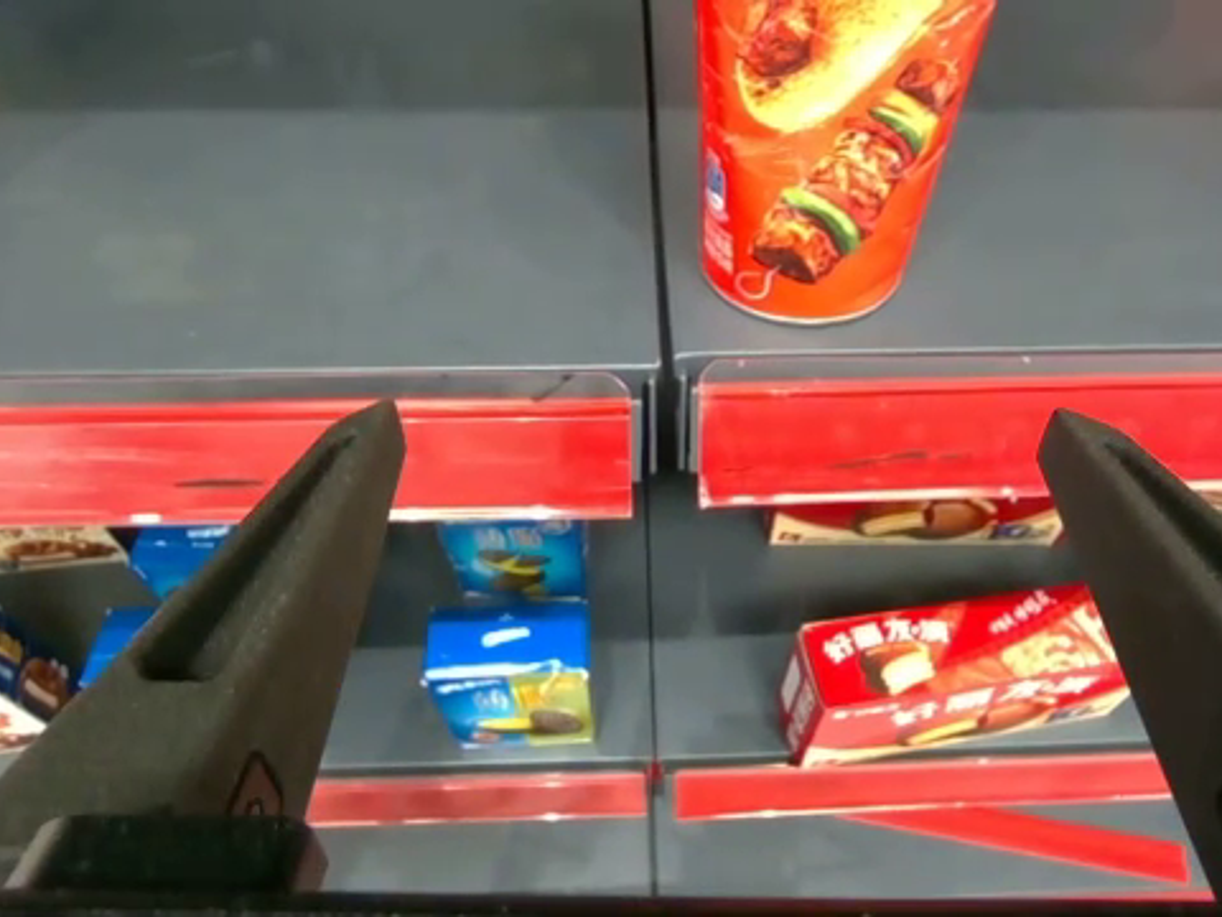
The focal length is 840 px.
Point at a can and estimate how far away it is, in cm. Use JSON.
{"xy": [833, 75], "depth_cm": 18.9}
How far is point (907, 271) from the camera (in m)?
0.262
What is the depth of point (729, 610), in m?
0.569
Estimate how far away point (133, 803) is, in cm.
6.4
